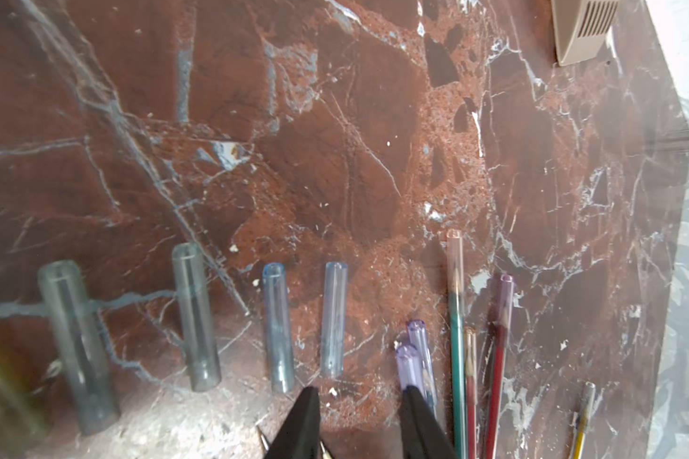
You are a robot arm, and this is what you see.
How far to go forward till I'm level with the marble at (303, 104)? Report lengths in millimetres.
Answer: ~77 millimetres
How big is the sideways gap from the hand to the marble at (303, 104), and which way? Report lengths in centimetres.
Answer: left 2.3 centimetres
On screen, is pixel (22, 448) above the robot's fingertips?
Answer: no
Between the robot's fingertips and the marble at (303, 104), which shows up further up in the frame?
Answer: the marble at (303, 104)
